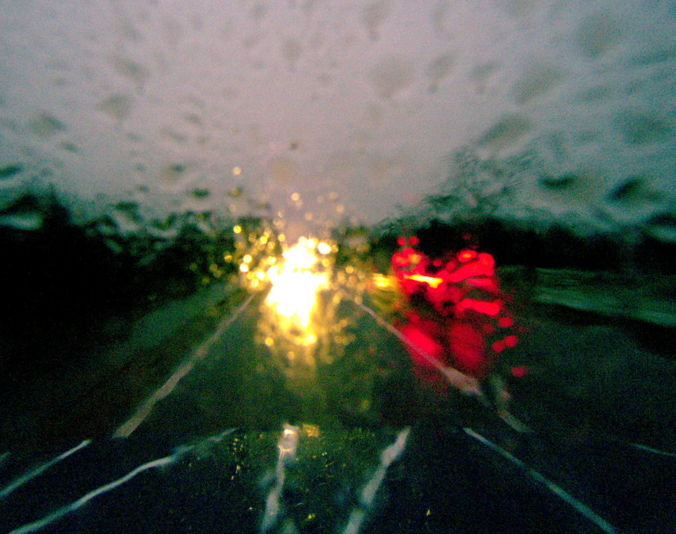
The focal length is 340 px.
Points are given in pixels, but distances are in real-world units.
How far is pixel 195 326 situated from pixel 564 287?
26.3 metres

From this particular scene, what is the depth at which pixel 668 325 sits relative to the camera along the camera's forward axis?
1320 centimetres

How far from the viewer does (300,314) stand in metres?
9.36

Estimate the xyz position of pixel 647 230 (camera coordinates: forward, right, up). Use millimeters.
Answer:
(45026, 35327, 4360)

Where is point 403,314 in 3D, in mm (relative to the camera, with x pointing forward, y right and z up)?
(9238, 1607, -1227)

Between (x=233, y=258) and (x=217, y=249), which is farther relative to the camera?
(x=233, y=258)

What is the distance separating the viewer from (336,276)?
76.5ft

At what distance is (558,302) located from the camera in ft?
59.1

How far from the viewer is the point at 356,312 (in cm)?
946

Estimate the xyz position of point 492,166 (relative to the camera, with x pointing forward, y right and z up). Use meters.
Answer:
(30.25, 12.50, 8.37)

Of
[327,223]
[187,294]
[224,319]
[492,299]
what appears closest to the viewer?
[492,299]

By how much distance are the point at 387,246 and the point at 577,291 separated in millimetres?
57903

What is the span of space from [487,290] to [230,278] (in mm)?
20870

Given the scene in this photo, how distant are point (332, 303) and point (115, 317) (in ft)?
22.4

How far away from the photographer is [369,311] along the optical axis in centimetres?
949

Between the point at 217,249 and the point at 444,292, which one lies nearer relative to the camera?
the point at 444,292

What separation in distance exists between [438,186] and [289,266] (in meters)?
15.5

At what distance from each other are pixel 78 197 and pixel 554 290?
275 feet

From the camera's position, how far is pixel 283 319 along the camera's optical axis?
8462 mm

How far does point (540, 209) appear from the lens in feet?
86.4

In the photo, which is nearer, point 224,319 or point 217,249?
point 224,319

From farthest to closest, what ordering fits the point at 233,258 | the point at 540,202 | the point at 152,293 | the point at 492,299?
the point at 233,258 → the point at 540,202 → the point at 152,293 → the point at 492,299

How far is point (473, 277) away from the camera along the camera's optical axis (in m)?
7.50
